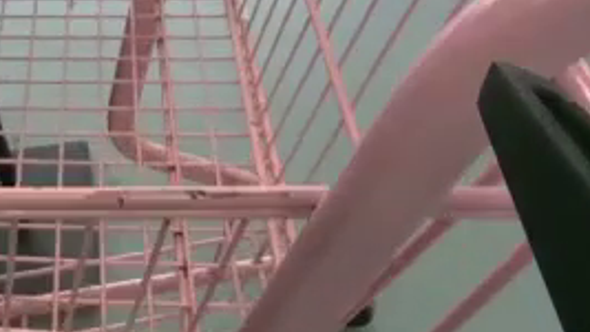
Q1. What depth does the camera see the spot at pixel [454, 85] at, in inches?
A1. Somewhere near 6.5 in.

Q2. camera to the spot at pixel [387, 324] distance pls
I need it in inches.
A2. Roughly 42.9 in from the viewpoint.

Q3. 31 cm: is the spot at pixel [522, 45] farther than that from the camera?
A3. Nope.

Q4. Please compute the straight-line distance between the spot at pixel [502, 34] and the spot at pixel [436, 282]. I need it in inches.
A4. Roughly 39.7 in.

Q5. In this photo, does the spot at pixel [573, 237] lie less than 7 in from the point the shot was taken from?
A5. Yep.

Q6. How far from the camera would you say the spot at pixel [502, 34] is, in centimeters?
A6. Looks like 15.6 cm.

